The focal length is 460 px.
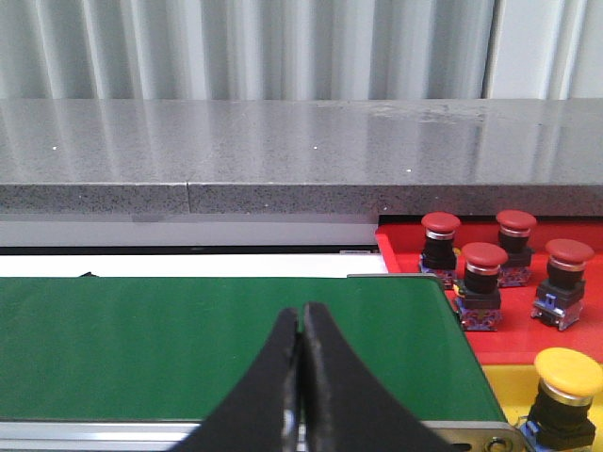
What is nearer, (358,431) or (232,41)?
(358,431)

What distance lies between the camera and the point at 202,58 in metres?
1.100

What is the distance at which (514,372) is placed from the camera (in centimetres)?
34.4

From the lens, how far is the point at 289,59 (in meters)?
1.126

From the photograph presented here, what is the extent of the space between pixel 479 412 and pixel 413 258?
12.06 inches

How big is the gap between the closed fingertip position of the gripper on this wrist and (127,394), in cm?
19.7

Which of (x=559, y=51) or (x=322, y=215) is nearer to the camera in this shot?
(x=322, y=215)

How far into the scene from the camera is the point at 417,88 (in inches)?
43.92

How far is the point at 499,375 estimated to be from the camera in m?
0.345

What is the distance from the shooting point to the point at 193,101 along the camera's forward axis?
110.8 centimetres

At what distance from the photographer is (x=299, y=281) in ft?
1.253

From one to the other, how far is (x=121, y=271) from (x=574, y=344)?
46.5cm

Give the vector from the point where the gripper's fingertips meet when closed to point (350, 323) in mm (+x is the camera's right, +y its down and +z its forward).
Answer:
(34, 45, 214)

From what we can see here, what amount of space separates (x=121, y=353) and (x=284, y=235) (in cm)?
29.9

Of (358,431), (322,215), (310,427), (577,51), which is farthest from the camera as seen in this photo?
(577,51)

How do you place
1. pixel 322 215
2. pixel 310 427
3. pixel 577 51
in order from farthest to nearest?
1. pixel 577 51
2. pixel 322 215
3. pixel 310 427

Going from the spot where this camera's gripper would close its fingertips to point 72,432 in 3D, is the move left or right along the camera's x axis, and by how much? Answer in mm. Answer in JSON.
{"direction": "left", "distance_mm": 125}

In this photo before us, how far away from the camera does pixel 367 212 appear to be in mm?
542

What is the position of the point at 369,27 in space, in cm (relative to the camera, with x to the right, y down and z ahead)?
(16.3, -43.0, 106.9)

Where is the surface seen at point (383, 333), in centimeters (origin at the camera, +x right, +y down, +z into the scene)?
(5.9, 8.1, 32.0)

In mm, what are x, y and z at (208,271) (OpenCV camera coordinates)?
(-103, 65, 535)

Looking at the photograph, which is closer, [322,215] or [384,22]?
[322,215]

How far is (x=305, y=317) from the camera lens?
10.5cm

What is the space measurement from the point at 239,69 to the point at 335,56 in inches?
9.25

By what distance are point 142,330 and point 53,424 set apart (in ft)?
0.272

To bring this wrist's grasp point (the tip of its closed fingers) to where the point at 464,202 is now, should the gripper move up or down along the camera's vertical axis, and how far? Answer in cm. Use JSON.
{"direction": "up", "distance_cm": 4.6}

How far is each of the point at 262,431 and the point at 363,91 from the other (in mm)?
1124
